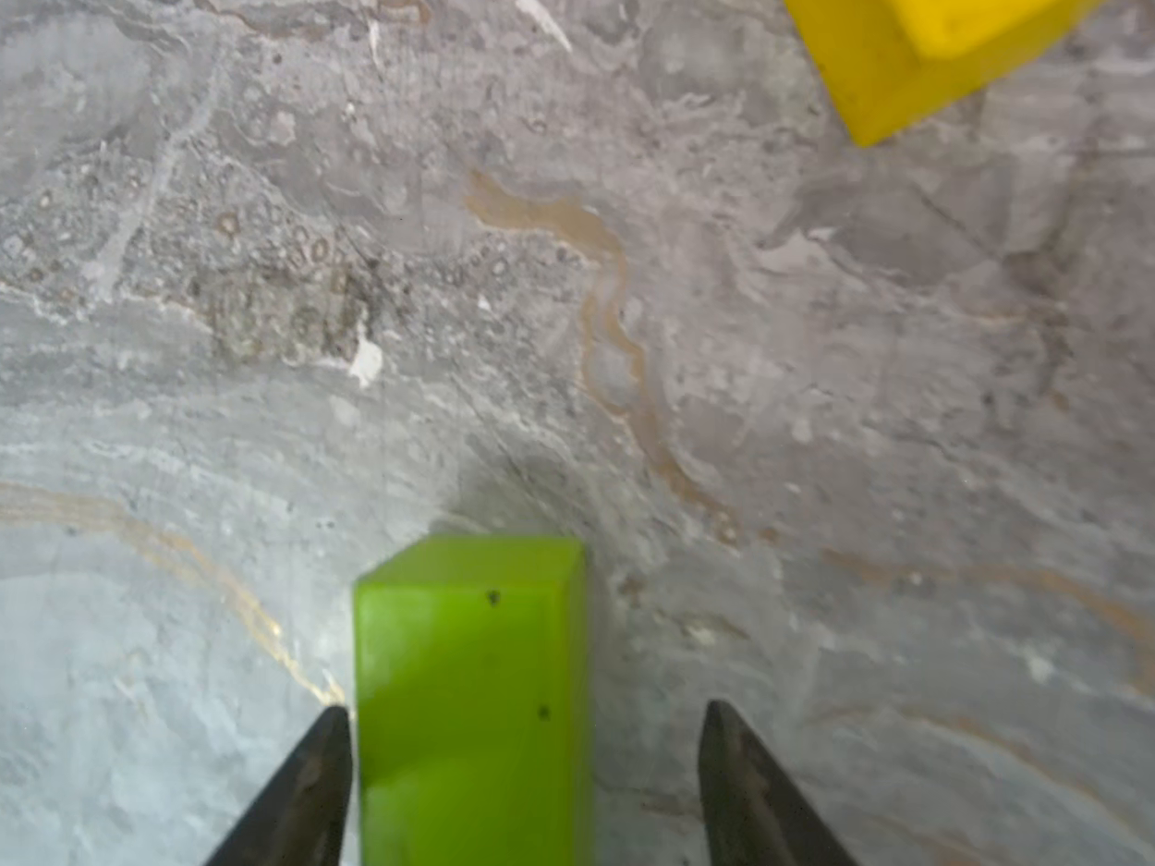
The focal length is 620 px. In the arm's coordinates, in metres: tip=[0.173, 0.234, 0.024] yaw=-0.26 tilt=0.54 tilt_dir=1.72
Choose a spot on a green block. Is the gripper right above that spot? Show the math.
Green block: at (469, 639)
Going straight down, the gripper lands at: (534, 741)
Gap right in the picture ≈ -0.005 m
Gap up in the picture ≈ 0.019 m
Picture right, in the arm's axes = (cos(yaw), sin(yaw)) = (cos(-0.26), sin(-0.26)) = (0.966, -0.257)
Picture up, in the arm's axes = (-sin(yaw), cos(yaw)) = (0.257, 0.966)
Move = gap right × picture right + gap up × picture up = -0.005 × (0.966, -0.257) + 0.019 × (0.257, 0.966) = (0.000, 0.020) m
New position = tip + move = (0.173, 0.234) + (0.000, 0.020) = (0.173, 0.254) m
Distance to move = √(0.000² + 0.020²) = 0.02000 m
Lined up (within 0.02 m)? 0.02000 ≥ 0.02, so no
